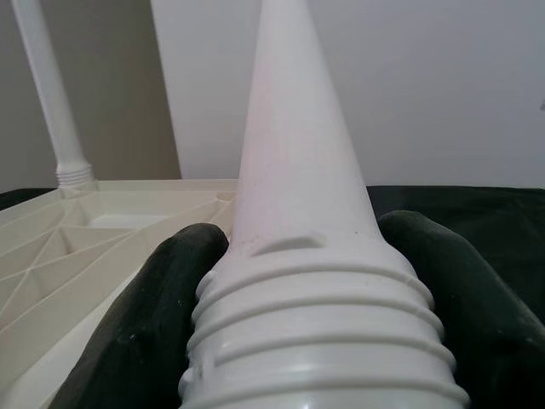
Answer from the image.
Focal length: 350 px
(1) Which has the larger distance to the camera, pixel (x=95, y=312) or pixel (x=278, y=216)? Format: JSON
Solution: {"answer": "pixel (x=95, y=312)"}
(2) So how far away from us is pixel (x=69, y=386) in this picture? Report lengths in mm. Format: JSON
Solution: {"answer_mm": 57}
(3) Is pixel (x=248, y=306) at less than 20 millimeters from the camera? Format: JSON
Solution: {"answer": false}
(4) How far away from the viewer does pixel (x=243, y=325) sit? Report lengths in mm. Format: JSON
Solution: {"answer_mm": 58}
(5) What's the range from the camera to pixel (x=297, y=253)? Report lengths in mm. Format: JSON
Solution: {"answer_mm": 61}
